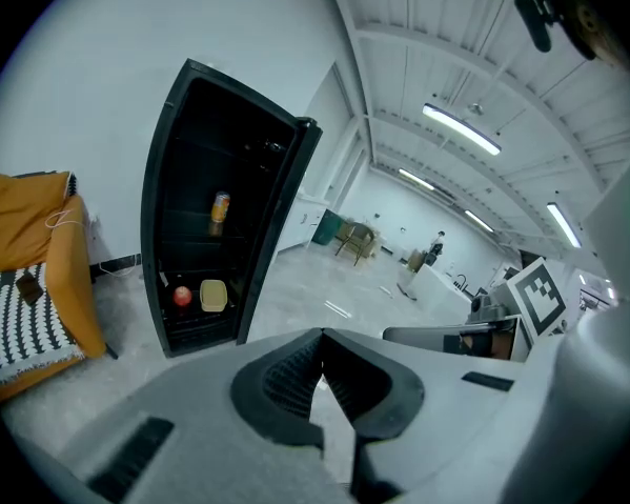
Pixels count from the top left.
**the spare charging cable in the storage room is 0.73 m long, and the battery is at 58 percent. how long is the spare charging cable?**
0.73 m

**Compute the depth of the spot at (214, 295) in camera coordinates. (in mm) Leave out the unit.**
653

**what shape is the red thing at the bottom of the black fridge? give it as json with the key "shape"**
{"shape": "round"}

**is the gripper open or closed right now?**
it's partly open

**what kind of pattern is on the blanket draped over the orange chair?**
The blanket has a black and white zigzag-like pattern.

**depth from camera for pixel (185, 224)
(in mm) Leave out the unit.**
566

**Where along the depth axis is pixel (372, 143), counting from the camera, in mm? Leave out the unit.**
3428

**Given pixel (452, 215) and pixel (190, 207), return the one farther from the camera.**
pixel (452, 215)

